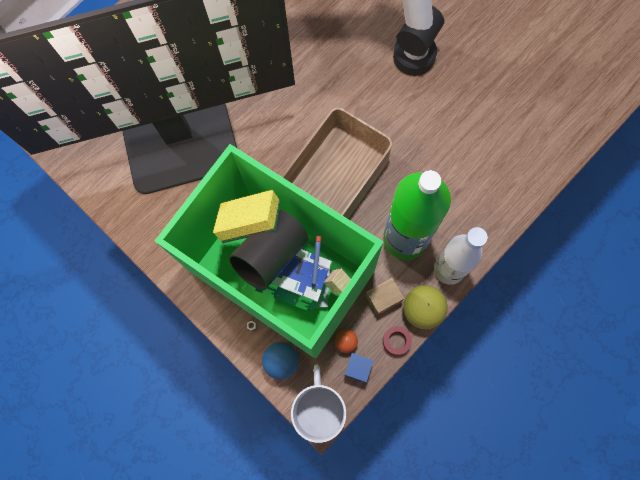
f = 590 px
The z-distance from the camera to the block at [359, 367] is 104.4 cm.
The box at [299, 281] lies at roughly 101.8 cm from the camera.
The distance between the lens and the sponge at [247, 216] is 94.6 cm.
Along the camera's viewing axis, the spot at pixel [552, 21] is 126.5 cm out.
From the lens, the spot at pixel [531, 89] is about 122.4 cm away.
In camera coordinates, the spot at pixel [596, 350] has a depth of 166.7 cm.
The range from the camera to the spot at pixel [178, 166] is 118.8 cm.
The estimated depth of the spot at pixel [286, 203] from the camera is 104.4 cm.
